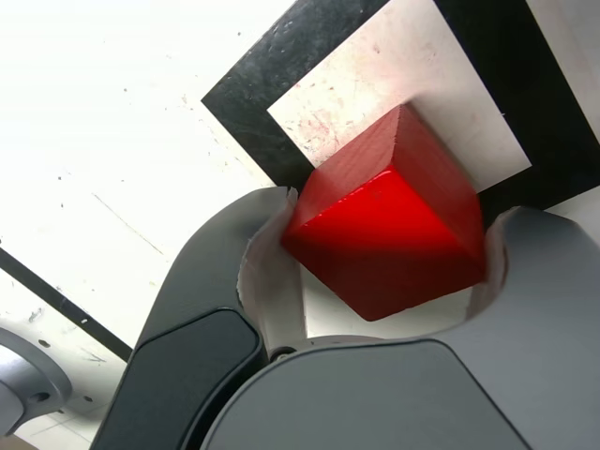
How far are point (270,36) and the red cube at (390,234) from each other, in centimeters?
7.6
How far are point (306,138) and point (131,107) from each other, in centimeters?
7.1
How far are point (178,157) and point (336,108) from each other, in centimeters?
6.9
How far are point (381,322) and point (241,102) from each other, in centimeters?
11.9
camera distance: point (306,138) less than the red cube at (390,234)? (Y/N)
N.
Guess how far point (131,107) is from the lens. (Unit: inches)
5.7
